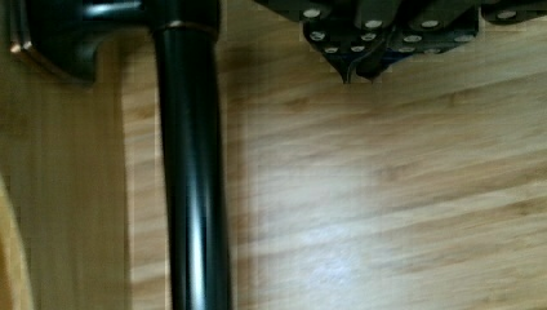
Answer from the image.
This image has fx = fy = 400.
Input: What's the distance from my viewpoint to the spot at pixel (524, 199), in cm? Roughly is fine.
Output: 19
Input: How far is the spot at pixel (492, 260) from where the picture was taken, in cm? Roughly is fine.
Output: 19
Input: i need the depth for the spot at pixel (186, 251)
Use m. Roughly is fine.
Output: 0.13
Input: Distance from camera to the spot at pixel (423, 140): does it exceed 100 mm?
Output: Yes.
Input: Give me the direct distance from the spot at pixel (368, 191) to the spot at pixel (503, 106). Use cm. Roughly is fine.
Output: 8
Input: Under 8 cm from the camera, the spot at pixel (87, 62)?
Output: No.
